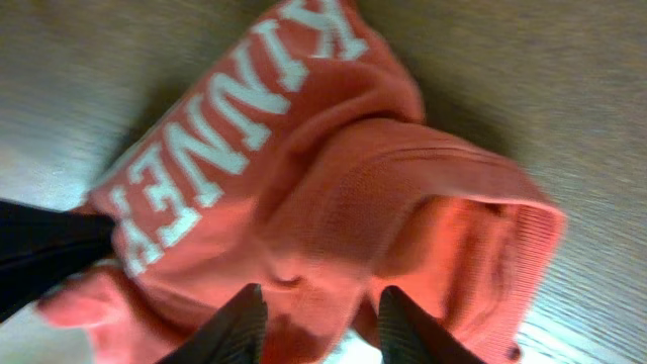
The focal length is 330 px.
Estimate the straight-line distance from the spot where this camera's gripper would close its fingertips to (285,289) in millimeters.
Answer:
30

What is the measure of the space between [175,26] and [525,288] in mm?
198

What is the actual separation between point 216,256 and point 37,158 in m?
0.16

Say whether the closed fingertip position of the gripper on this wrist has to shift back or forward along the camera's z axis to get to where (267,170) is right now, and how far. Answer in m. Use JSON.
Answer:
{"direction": "forward", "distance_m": 0.026}

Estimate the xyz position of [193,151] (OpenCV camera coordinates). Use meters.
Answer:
(-0.050, -0.012, 0.129)

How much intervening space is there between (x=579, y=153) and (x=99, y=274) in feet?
0.75

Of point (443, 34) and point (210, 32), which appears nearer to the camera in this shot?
point (443, 34)

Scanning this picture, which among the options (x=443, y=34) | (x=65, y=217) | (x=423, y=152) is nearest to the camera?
(x=423, y=152)

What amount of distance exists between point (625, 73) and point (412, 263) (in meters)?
0.11

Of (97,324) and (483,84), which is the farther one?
(97,324)

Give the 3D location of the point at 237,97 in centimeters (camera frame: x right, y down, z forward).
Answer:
(-3.2, -3.2, 12.4)

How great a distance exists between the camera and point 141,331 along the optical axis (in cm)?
15.6

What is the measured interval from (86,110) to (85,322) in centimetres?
11.7

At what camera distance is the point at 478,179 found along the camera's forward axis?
11.0cm

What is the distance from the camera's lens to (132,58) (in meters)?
0.17

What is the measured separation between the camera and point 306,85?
0.12 metres

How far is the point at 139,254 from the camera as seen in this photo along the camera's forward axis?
0.470 ft

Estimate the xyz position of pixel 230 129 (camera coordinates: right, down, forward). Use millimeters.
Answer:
(-34, -19, 125)

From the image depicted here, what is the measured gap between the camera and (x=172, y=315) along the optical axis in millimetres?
153

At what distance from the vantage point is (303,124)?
118 mm

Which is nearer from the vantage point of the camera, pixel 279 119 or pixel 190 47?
pixel 279 119

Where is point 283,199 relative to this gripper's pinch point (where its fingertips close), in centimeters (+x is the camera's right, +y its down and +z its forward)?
(-1.3, -2.8, 2.6)

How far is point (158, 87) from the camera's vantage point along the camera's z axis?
175mm

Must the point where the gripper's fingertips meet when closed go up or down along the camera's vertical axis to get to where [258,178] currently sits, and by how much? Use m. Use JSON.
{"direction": "up", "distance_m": 0.036}

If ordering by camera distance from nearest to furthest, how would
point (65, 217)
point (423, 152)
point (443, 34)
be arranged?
point (423, 152), point (443, 34), point (65, 217)

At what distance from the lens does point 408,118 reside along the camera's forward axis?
120mm

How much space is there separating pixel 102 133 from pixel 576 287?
25.6 centimetres
